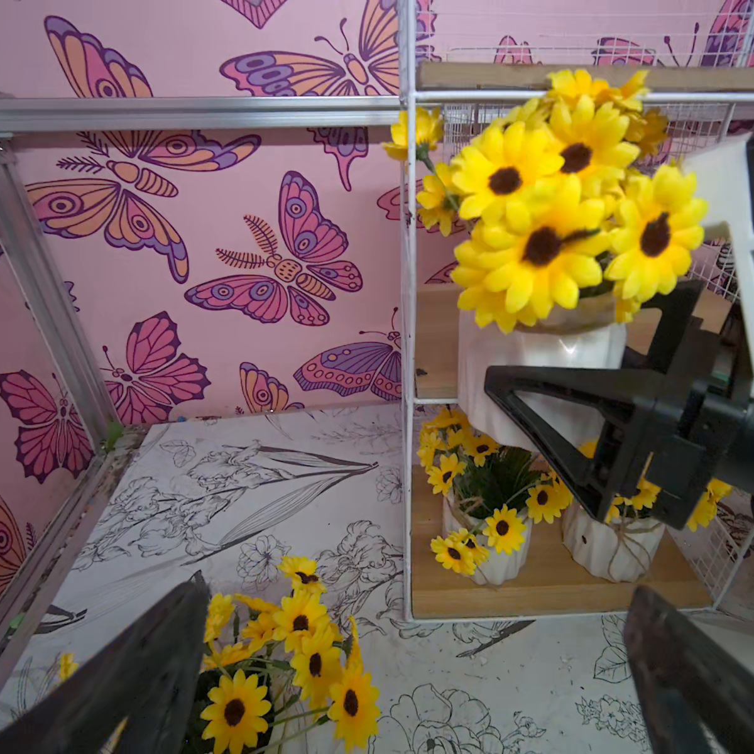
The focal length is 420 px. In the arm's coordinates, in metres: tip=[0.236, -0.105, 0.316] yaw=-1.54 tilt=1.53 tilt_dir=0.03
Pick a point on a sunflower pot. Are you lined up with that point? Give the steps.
Sunflower pot: at (580, 338)
Spot straight below the gripper: below the picture
Error right in the picture ≈ 0.077 m
Error up in the picture ≈ 0.120 m
Picture right, in the arm's axes = (cos(yaw), sin(yaw)) = (cos(-1.54), sin(-1.54)) = (0.031, -1.000)
Picture up, in the arm's axes = (-sin(yaw), cos(yaw)) = (1.000, 0.031)
Move = error right * picture right + error up * picture up = 0.077 * (0.031, -1.000) + 0.120 * (1.000, 0.031) = (0.122, -0.073) m
Goal = tip + move = (0.236, -0.105) + (0.122, -0.073) = (0.358, -0.178) m
Length of the move = sqrt(0.122^2 + (-0.073)^2) = 0.142 m
Lined up (within 0.02 m)? 0.142 >= 0.02, so no
